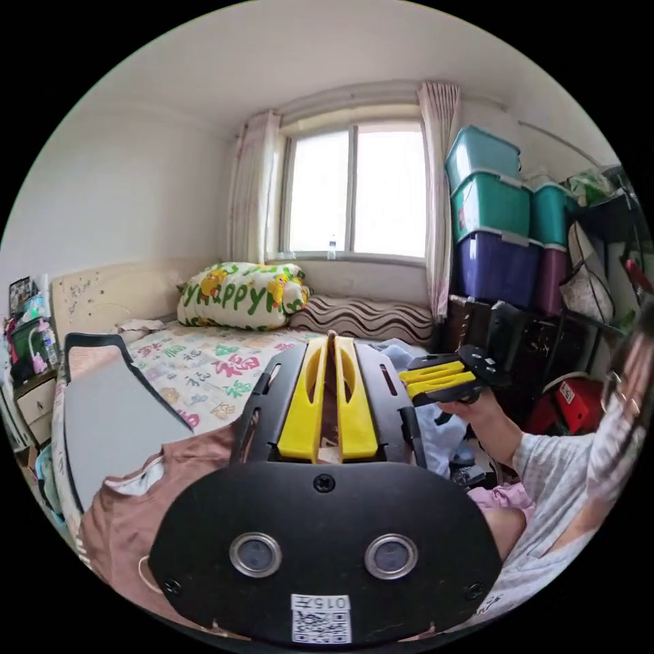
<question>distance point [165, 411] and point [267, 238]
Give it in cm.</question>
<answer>170cm.</answer>
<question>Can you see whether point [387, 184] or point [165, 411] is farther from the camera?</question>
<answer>Point [387, 184].</answer>
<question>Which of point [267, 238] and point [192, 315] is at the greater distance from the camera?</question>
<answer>Point [267, 238].</answer>
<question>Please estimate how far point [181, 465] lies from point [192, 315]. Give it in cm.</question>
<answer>128cm.</answer>
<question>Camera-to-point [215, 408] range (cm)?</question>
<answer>52cm.</answer>
